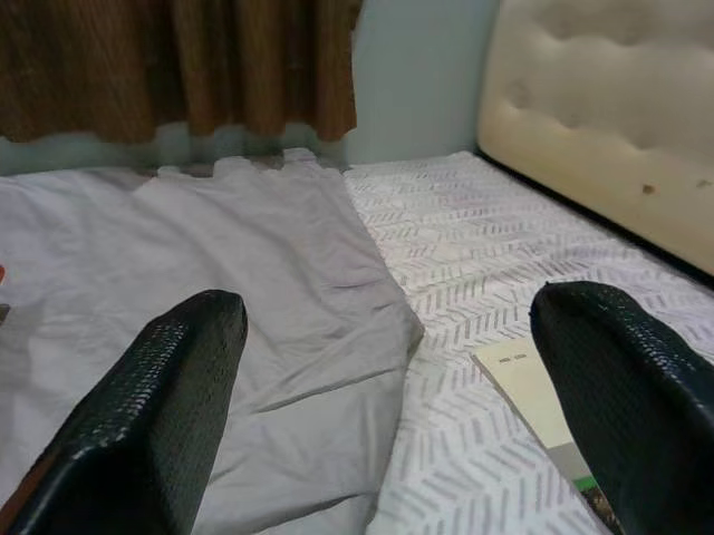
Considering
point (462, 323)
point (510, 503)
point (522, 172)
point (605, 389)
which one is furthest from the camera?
point (522, 172)

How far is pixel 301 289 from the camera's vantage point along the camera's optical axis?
2.019ft

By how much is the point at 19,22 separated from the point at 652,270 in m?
1.11

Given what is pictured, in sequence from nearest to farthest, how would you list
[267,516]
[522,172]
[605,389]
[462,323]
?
[605,389] → [267,516] → [462,323] → [522,172]

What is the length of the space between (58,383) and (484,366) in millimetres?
460

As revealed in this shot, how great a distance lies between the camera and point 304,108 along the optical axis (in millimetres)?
943

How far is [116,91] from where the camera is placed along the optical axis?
29.93 inches

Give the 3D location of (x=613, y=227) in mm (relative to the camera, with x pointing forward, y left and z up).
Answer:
(828, -469, 73)

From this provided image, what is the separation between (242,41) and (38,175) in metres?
0.48

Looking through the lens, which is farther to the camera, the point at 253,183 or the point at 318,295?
the point at 253,183

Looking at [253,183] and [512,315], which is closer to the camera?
[512,315]

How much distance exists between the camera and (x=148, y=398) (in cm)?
6.1

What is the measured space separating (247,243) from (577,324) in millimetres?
665

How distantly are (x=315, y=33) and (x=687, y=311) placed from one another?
2.536 feet

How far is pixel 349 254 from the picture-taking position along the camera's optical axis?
0.70 m

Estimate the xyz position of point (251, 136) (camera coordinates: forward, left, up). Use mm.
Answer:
(974, 235, 284)

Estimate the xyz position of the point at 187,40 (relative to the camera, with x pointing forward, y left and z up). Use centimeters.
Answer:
(78.4, 30.1, 39.9)

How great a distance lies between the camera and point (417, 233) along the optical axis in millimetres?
800

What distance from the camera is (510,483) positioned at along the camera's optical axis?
39.9cm

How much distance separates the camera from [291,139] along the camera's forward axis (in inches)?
39.47

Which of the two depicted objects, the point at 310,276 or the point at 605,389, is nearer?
the point at 605,389

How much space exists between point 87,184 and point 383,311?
0.68 metres

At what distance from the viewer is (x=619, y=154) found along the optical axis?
0.76 m
